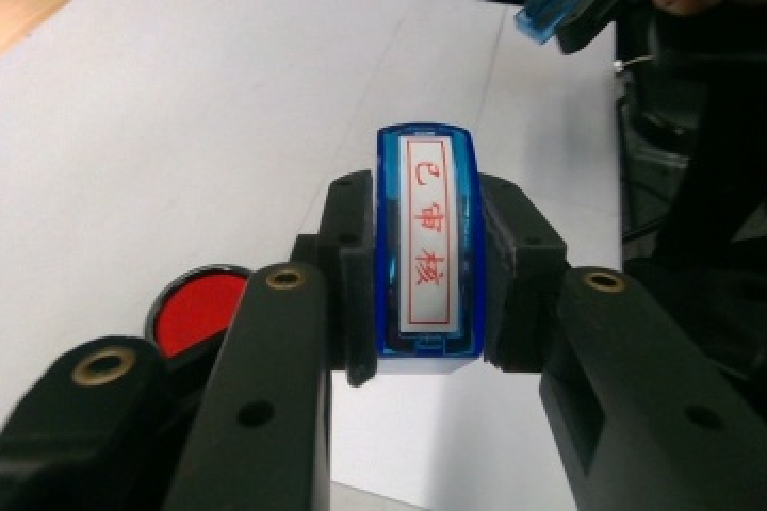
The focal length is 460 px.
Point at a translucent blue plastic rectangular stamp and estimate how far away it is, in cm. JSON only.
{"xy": [429, 228], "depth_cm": 9.9}
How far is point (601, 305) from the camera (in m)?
0.073
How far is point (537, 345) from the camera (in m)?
0.090
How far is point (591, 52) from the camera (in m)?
0.418
